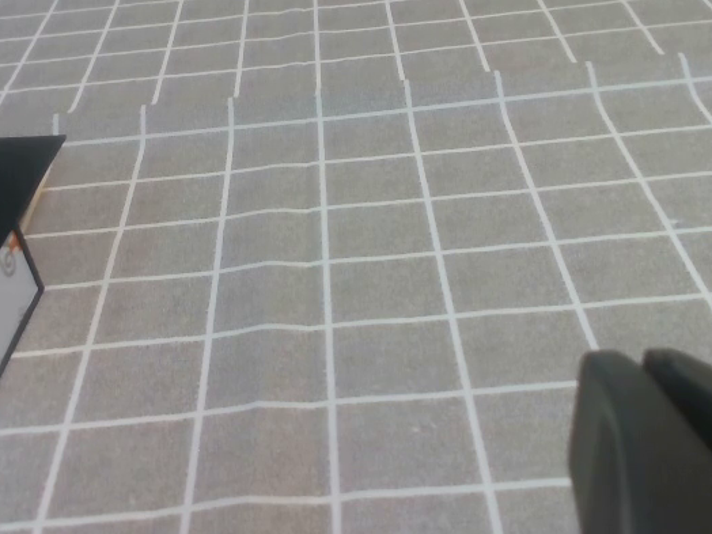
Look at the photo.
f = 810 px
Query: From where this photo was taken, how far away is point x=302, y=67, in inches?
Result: 19.7 inches
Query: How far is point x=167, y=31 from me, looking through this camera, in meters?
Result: 0.554 meters
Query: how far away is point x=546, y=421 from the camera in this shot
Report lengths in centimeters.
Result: 28.9 centimeters
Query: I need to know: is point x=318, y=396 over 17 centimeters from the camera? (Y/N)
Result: Y
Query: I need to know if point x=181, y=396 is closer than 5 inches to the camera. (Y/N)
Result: N
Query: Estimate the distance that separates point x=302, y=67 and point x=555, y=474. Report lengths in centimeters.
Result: 31.4 centimeters
